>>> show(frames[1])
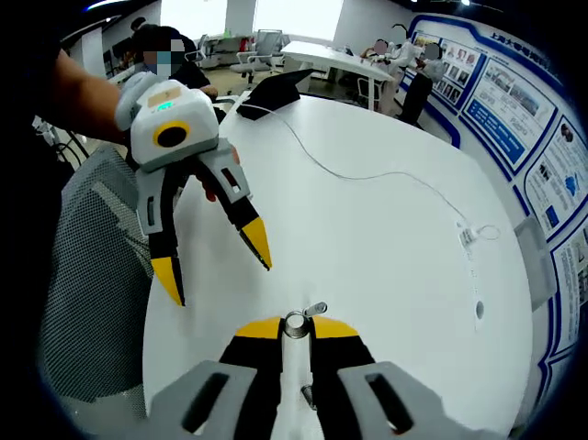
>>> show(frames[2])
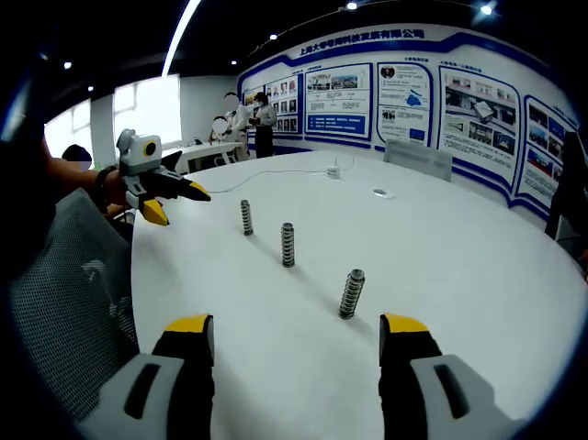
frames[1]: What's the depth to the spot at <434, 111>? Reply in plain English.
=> About 205.4 centimetres from the camera.
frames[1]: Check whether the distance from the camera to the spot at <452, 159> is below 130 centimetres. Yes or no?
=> Yes
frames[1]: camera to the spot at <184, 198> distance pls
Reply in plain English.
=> Somewhere near 27.9 centimetres.
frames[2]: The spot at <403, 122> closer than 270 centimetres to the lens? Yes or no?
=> Yes
